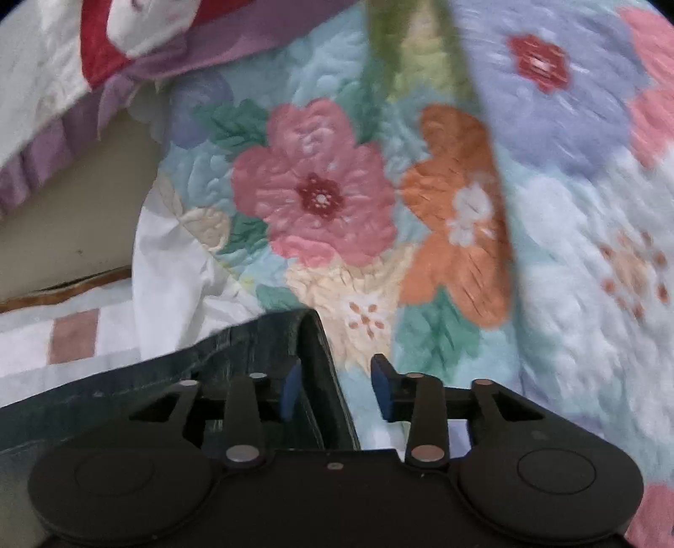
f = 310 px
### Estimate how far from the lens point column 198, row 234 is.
28.2 centimeters or so.

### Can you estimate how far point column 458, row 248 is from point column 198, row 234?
Around 23.1 centimeters.

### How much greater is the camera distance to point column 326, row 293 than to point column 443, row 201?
Approximately 5.4 centimeters.

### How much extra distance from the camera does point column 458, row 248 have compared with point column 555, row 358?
4.3 centimeters more distance.

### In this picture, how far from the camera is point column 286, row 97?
Estimated at 21.6 centimeters.

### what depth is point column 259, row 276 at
It's 28.3 centimeters away.

